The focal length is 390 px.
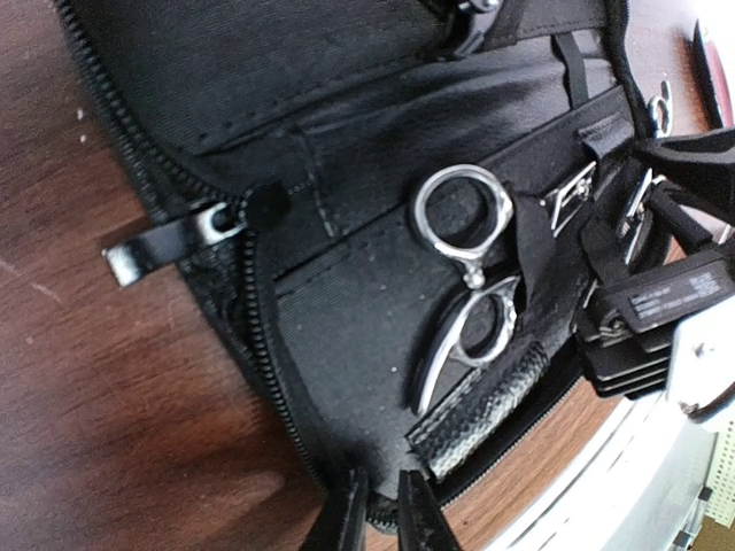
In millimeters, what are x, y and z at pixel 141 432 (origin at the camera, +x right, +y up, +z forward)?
(-55, -34, 74)

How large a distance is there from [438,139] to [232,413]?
87 millimetres

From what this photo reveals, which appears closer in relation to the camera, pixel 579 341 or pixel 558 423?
pixel 579 341

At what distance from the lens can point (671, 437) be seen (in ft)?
0.887

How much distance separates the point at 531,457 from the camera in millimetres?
148

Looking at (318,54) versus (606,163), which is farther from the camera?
(606,163)

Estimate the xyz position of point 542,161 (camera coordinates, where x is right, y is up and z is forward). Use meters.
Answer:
(0.057, 0.043, 0.120)

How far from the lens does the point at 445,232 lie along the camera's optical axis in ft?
0.324

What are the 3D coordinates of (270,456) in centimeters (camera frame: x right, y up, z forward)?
(-2.8, -4.4, 9.1)

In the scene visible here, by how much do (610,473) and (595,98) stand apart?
22.0 centimetres

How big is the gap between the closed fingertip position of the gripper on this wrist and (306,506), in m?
0.024

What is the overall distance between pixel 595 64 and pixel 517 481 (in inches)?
7.53

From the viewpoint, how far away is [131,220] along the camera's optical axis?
0.070 meters

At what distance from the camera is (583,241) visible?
136 millimetres

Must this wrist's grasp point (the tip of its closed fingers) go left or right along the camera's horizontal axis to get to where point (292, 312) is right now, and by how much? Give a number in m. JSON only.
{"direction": "left", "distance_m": 0.019}

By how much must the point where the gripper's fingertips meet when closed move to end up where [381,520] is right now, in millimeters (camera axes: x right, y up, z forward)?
(0, -17, 8)

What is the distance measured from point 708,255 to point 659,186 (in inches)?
3.89

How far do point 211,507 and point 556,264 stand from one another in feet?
0.428

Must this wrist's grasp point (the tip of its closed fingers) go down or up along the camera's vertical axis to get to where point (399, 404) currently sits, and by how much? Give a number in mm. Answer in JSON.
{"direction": "up", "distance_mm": 21}

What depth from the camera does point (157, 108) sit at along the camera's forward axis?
0.059 m

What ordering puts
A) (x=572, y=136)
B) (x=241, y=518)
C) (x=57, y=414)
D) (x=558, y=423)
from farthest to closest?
(x=558, y=423)
(x=572, y=136)
(x=241, y=518)
(x=57, y=414)

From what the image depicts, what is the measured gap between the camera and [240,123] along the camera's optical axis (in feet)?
0.228

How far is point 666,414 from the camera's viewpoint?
250mm

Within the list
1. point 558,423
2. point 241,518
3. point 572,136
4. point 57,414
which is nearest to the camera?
point 57,414

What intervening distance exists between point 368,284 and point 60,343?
2.87 inches

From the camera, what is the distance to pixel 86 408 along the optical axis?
67 mm

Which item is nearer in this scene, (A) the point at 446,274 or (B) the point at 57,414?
(B) the point at 57,414
